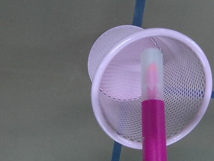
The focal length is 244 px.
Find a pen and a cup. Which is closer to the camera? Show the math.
Pen: pixel (154, 119), depth ≈ 15.7 cm
Cup: pixel (201, 79), depth ≈ 18.6 cm
Compare the depths: 15.7 < 18.6
Closer: pen
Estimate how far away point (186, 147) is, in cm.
32.0
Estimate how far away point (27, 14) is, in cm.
22.3
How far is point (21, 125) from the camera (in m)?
0.26
